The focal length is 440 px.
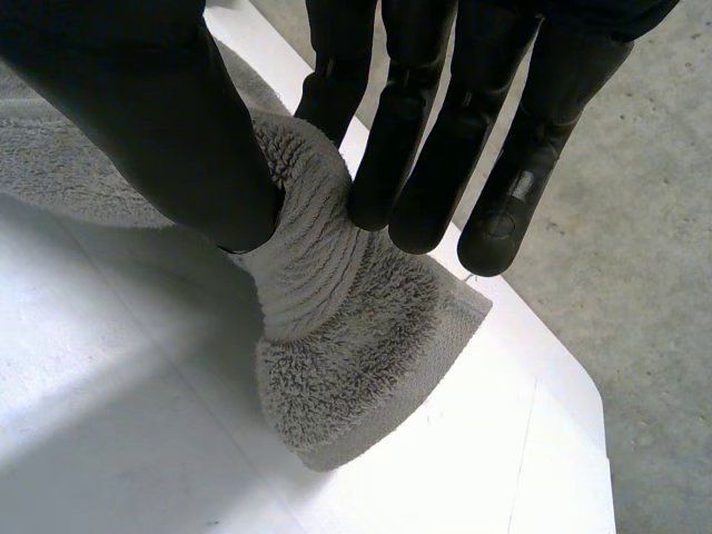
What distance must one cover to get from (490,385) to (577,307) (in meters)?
0.30

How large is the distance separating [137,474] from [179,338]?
2.95 inches

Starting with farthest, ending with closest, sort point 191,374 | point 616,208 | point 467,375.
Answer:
point 616,208 → point 467,375 → point 191,374

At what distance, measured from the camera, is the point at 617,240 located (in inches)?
23.74

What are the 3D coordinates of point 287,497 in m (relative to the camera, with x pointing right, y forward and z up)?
(-0.034, 0.229, -0.123)

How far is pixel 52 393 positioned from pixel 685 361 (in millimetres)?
733

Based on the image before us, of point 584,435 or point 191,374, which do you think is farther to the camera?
point 584,435

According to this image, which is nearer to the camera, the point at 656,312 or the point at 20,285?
the point at 20,285

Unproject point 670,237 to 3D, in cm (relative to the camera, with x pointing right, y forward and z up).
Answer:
(42.1, 57.5, 3.4)

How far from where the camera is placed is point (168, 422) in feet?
0.70

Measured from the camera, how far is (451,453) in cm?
33.3

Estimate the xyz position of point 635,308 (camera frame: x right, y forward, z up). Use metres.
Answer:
(0.402, 0.616, -0.064)

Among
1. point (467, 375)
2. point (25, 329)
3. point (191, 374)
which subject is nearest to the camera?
point (25, 329)

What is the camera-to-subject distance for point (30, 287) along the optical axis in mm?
213

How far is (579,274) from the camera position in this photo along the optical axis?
0.64 meters

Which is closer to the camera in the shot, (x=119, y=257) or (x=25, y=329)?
(x=25, y=329)

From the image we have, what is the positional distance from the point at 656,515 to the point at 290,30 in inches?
38.77

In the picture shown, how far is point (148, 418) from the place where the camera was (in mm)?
209

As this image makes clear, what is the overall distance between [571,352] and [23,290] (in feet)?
2.26

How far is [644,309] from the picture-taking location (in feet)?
2.01

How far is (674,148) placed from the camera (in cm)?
54.7

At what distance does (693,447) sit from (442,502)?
56.3cm

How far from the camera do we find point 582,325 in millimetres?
655
